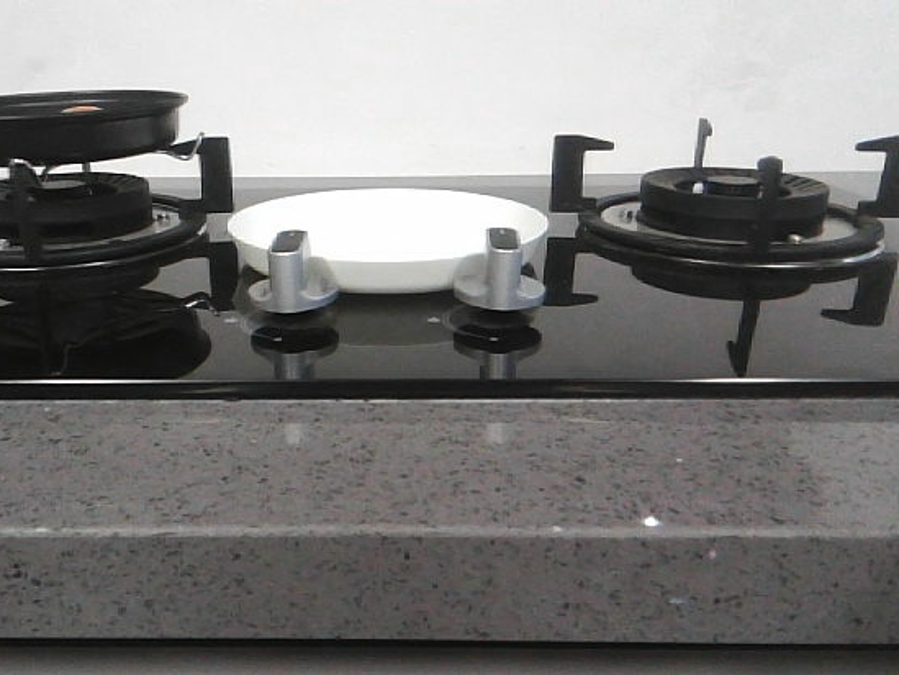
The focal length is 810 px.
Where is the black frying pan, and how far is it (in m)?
(13, 126), 0.429 m
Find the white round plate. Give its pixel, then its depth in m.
(446, 226), 0.537 m
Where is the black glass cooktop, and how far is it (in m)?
(346, 289), 0.397 m
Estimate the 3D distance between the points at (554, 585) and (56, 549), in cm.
14.7
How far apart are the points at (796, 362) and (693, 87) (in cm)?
30.9
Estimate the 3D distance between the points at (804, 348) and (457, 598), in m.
0.743
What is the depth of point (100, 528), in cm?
23.5
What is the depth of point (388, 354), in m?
0.861
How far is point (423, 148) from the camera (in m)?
0.776
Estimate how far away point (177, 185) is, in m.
0.797
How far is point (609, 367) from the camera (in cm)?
85.2
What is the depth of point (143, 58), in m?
0.755
